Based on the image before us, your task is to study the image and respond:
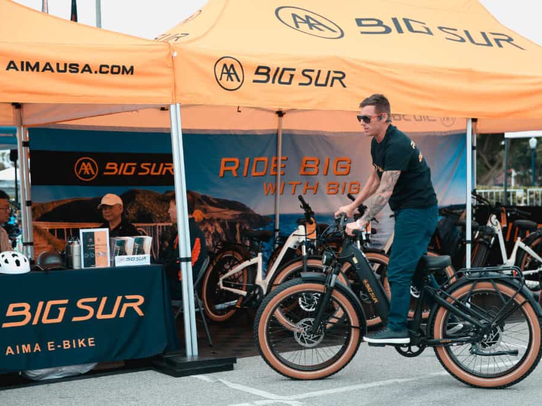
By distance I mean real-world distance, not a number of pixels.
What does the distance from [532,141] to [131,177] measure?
17.8 metres

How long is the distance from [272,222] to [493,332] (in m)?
4.78

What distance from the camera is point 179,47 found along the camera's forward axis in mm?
5930

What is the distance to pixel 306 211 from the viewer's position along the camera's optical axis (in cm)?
813

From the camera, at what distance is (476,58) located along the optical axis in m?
7.84

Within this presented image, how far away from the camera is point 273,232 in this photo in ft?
31.3

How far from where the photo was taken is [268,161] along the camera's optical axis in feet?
31.9

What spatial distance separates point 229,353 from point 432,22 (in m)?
4.31

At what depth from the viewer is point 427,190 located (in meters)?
5.45

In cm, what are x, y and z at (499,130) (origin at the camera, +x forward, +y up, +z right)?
(1128, 104, 329)

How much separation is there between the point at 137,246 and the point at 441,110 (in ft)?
10.0

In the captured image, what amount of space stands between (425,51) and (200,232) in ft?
9.16

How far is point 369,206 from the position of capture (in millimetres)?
5290

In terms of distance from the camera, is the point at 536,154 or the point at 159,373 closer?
the point at 159,373

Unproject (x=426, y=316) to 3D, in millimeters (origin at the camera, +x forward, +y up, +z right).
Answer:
(5449, -789, 1084)

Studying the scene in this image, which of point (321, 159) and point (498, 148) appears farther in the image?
point (498, 148)

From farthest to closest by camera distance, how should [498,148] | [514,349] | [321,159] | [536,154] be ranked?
1. [536,154]
2. [498,148]
3. [321,159]
4. [514,349]

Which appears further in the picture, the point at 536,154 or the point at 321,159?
the point at 536,154

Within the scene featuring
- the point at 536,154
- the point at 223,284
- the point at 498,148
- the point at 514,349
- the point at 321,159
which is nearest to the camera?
the point at 514,349

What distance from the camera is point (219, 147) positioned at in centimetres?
939

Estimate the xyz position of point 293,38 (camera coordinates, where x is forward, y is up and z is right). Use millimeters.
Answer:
(7010, 1468, 197)

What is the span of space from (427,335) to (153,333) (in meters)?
2.11

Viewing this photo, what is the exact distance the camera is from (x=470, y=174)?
7.70m
